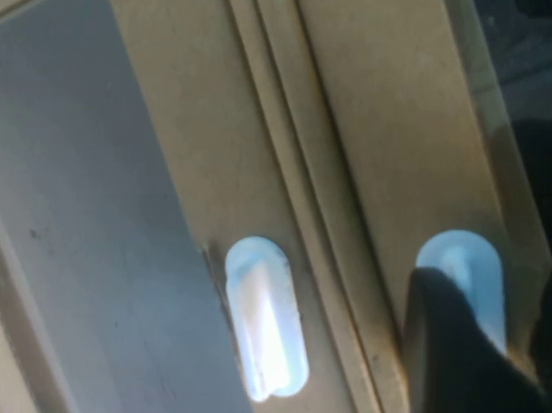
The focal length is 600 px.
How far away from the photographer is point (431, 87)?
109mm

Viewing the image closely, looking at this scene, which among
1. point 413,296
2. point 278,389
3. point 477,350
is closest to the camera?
point 477,350

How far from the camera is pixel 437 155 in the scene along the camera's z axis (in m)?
0.11

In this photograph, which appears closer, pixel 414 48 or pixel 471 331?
pixel 471 331

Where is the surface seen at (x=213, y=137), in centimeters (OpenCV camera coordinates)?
(-1.3, -1.5, 12.7)

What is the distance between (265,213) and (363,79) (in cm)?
3.5

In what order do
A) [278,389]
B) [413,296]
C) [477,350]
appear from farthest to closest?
[278,389] > [413,296] > [477,350]

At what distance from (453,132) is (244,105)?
0.04 metres

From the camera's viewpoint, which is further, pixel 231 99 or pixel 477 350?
pixel 231 99

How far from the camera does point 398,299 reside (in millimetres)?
119

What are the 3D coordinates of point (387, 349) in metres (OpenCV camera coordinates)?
(0.022, 0.029, 0.123)

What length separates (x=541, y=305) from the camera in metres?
0.12

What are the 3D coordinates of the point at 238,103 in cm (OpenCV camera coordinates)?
(-0.8, -2.1, 12.3)

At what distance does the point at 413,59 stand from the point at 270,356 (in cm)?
6.9

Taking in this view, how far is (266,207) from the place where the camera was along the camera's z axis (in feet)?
0.42

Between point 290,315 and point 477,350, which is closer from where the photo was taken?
point 477,350

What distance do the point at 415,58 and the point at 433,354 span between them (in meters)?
0.06

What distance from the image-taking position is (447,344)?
78 mm

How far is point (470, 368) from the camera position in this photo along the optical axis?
2.56 inches

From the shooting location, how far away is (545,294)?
0.12 metres

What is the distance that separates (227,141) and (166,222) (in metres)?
0.03

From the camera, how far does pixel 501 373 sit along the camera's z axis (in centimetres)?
6.3
